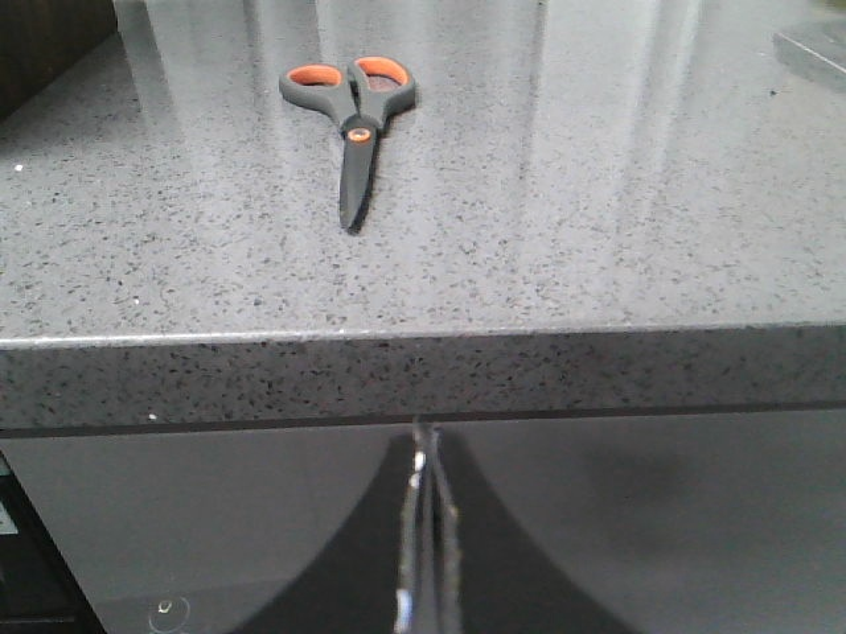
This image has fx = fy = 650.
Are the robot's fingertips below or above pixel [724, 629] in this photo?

In the photo, the robot's fingertips are above pixel [724, 629].

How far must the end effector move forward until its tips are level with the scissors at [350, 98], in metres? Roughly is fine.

0.28 metres forward.

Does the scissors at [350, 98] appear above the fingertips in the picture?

Yes.

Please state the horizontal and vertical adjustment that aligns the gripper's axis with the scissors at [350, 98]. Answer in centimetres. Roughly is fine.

It's 4 centimetres to the left and 5 centimetres up.

